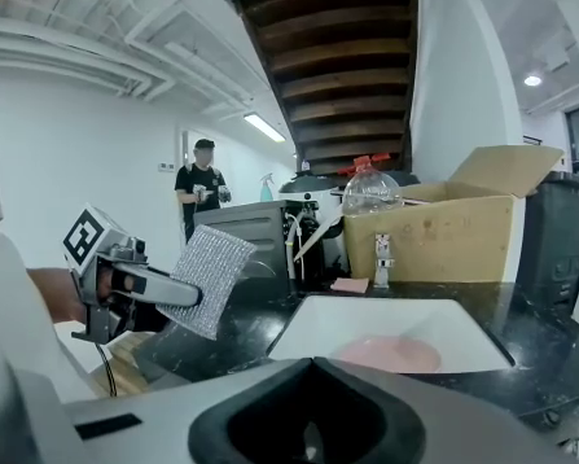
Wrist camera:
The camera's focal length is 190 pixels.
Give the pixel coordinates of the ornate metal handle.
No ornate metal handle visible.
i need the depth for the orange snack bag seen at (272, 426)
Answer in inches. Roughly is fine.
Can't see any orange snack bag.
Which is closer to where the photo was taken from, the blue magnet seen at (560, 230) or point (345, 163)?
Not found.
